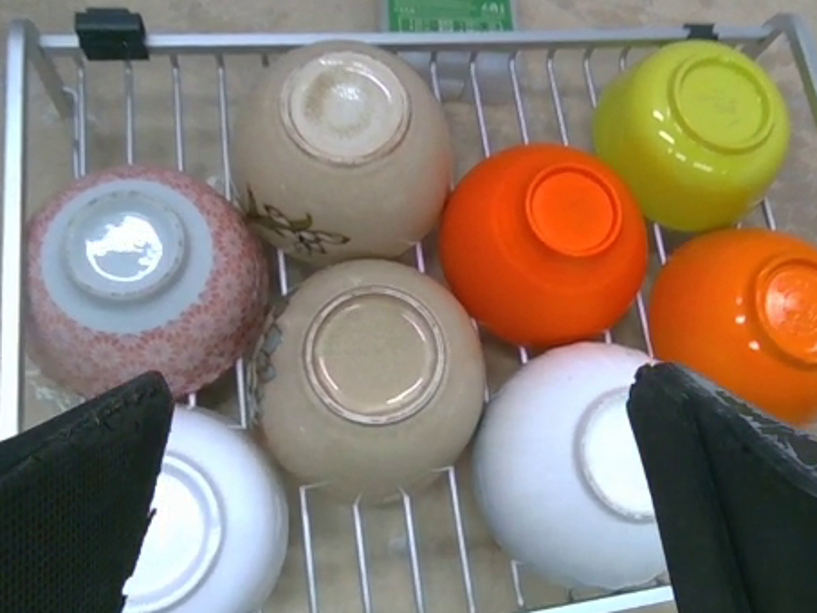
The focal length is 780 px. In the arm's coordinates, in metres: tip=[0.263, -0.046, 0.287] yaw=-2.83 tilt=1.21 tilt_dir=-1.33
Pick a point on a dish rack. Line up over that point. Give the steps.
Dish rack: pixel (121, 87)
Where the gripper would land: (349, 469)
Offset right in the image ≈ -0.137 m
Offset up in the image ≈ 0.217 m
Image right, in the arm's axes = (cos(yaw), sin(yaw)) = (cos(-2.83), sin(-2.83)) = (-0.952, -0.307)
Image up, in the arm's axes = (-sin(yaw), cos(yaw)) = (0.307, -0.952)
Move = offset right × image right + offset up × image up = -0.137 × (-0.952, -0.307) + 0.217 × (0.307, -0.952) = (0.197, -0.165) m
Target = tip + move = (0.263, -0.046) + (0.197, -0.165) = (0.460, -0.211) m
Distance to move = √(0.197² + (-0.165)²) = 0.257 m
Lined up before the move (within 0.02 m)? 0.257 ≥ 0.02, so no
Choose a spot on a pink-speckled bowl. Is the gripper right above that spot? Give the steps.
Pink-speckled bowl: pixel (143, 255)
Where the gripper would land: (349, 469)
Offset right in the image ≈ -0.089 m
Offset up in the image ≈ 0.081 m
Image right, in the arm's axes = (cos(yaw), sin(yaw)) = (cos(-2.83), sin(-2.83)) = (-0.952, -0.307)
Image up, in the arm's axes = (-sin(yaw), cos(yaw)) = (0.307, -0.952)
Move = offset right × image right + offset up × image up = -0.089 × (-0.952, -0.307) + 0.081 × (0.307, -0.952) = (0.110, -0.050) m
Target = tip + move = (0.263, -0.046) + (0.110, -0.050) = (0.373, -0.096) m
Distance to move = √(0.110² + (-0.050)²) = 0.121 m
Lined up (within 0.02 m)? 0.121 ≥ 0.02, so no
